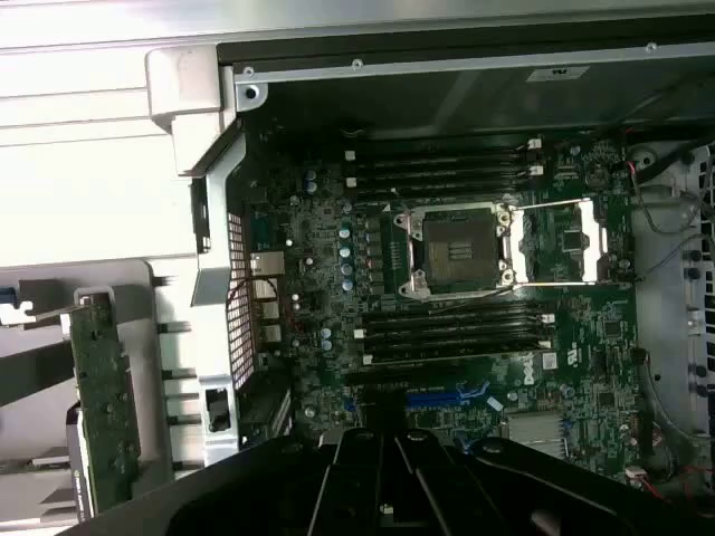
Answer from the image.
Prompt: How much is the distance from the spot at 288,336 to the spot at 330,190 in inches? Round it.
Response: A string stretched from the spot at 288,336 to the spot at 330,190 would measure 5in.

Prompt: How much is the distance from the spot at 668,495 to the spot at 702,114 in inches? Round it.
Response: A string stretched from the spot at 668,495 to the spot at 702,114 would measure 12in.

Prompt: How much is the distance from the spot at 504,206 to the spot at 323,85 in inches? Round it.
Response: A string stretched from the spot at 504,206 to the spot at 323,85 would measure 8in.

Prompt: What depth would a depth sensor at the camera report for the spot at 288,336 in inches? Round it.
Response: The z-distance from the camera to the spot at 288,336 is 14in.

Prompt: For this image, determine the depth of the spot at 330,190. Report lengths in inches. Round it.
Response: The camera sees the spot at 330,190 at a depth of 14in.

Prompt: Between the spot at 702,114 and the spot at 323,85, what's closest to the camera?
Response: Of the two, the spot at 702,114 and the spot at 323,85, the one nearest the camera is the spot at 323,85.

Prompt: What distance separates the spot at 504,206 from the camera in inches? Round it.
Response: The distance from the camera to the spot at 504,206 is 14in.

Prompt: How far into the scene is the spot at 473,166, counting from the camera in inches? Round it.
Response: The spot at 473,166 sits 14in from the camera.

